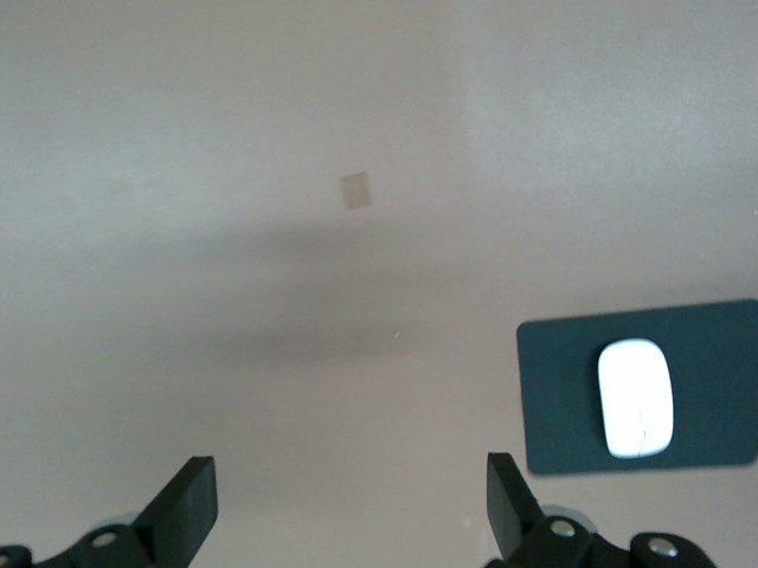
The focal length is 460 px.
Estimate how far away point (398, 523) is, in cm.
47.6
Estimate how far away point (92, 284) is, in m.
0.454
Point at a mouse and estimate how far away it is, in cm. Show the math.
Pixel: (637, 399)
Edge pixels: (600, 402), (672, 394)
Apparent size = sqrt((672 - 600)**2 + (402 - 394)**2) = 72 px
Actual size ~ 6.1 cm
Distance = focal length * actual size / apparent size = 460 * 6.1 / 72 = 39.0 cm
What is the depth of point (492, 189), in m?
0.390
